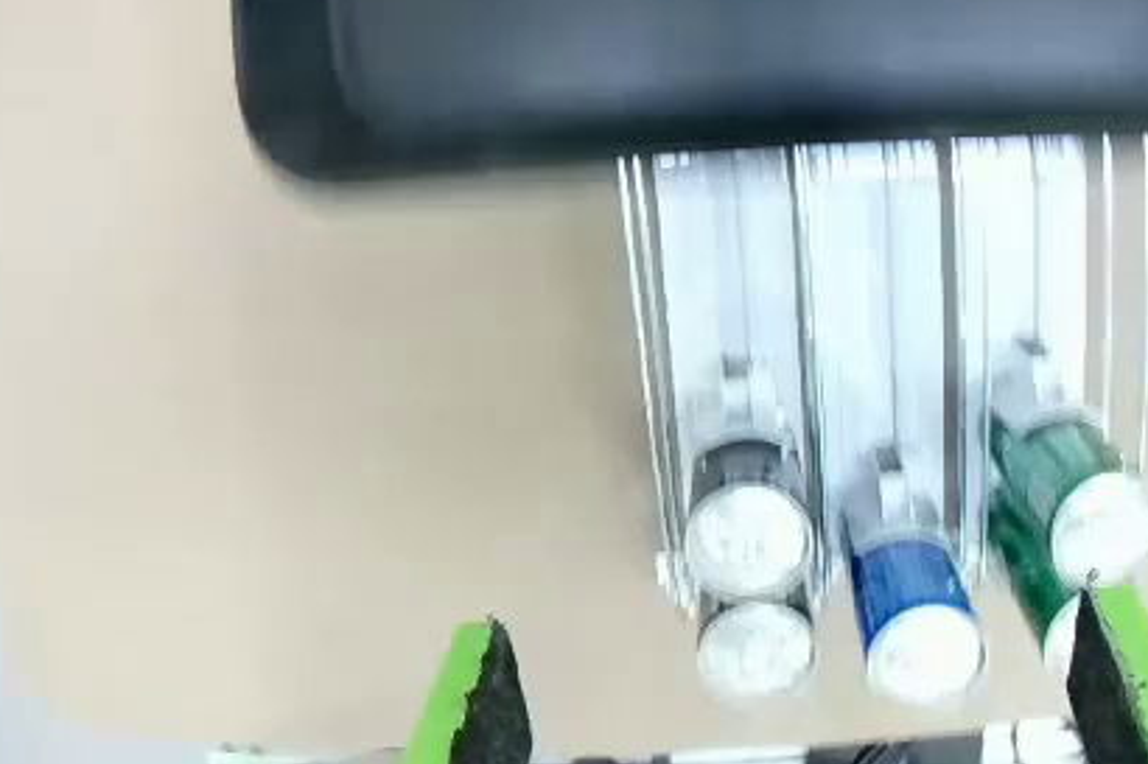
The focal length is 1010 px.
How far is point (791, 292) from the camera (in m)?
0.499
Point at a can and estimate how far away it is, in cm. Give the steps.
Pixel: (754, 647)
Edge pixels: (697, 650), (815, 646)
Apparent size = √((815 - 697)² + (650 - 646)²) = 118 px
Real size ≈ 5.0 cm
Depth = focal length × real size / apparent size = 1010 × 5.0 / 118 = 42.8 cm
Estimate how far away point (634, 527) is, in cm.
54.4
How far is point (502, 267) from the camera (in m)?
0.503
